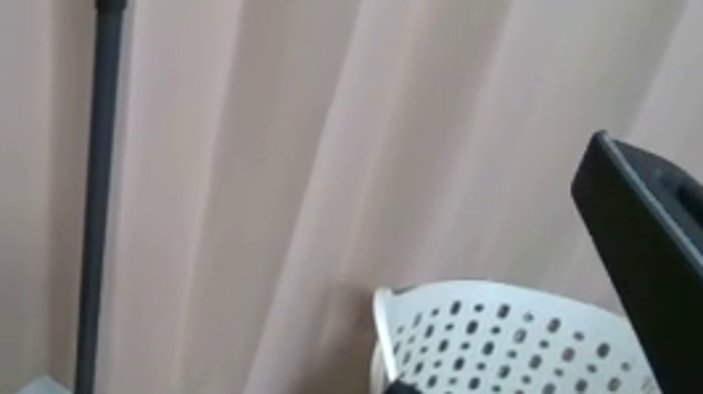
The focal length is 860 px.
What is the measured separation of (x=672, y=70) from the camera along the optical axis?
1.019 meters

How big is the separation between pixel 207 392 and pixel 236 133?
17.49 inches

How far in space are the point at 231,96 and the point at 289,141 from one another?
91mm

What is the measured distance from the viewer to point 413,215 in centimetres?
110.9

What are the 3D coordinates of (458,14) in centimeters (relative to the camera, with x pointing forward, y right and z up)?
(95.7, 11.0, 19.7)

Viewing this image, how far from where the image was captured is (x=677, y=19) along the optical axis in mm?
979

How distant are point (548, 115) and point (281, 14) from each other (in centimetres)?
33.4

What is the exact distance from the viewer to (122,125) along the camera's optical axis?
3.068ft

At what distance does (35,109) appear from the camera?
0.976m

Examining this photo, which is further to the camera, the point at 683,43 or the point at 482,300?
the point at 482,300

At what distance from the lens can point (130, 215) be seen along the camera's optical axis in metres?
1.023

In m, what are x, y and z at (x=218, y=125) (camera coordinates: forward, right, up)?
(1.047, -0.166, 0.088)

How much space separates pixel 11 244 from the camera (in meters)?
1.052

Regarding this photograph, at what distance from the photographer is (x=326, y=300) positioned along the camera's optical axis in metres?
1.194

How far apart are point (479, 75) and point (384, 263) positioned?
11.70 inches

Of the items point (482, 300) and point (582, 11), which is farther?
point (482, 300)

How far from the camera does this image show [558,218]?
3.773ft

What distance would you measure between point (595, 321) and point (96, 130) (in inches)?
30.39

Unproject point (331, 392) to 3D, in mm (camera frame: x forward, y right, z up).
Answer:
(1293, -34, -292)

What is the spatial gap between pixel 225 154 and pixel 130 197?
0.134 meters
